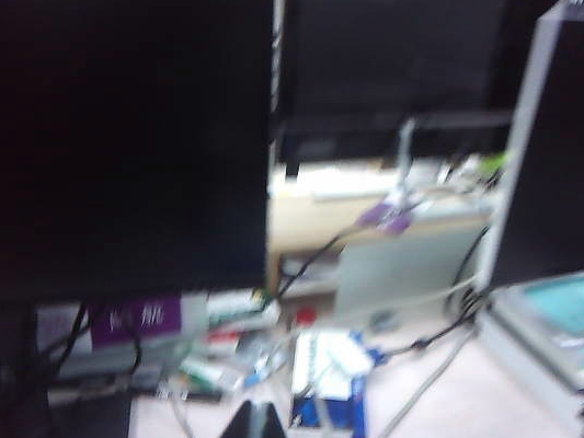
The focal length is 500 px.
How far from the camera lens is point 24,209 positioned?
391 mm

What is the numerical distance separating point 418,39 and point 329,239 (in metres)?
0.36

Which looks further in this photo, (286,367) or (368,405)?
(286,367)

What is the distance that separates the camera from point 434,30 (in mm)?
806

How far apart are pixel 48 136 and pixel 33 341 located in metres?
0.28

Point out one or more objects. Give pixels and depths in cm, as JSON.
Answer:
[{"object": "monitors", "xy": [112, 120], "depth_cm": 37.3}]

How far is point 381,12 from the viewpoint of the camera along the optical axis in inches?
30.11

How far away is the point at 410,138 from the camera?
0.89 m

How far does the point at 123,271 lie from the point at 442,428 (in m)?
0.46

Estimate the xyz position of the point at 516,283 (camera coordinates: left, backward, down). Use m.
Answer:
(-0.281, -0.618, 0.080)

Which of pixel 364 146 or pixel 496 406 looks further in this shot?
pixel 364 146

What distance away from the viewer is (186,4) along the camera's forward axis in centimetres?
34.7

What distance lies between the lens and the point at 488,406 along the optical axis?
684 millimetres

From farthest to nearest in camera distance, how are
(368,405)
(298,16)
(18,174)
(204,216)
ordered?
(298,16) → (368,405) → (204,216) → (18,174)

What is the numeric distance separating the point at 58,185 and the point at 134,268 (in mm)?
94

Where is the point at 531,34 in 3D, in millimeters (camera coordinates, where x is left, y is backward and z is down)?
(-424, -867, -327)

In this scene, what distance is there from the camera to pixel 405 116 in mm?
866

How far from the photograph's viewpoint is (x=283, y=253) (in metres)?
0.78
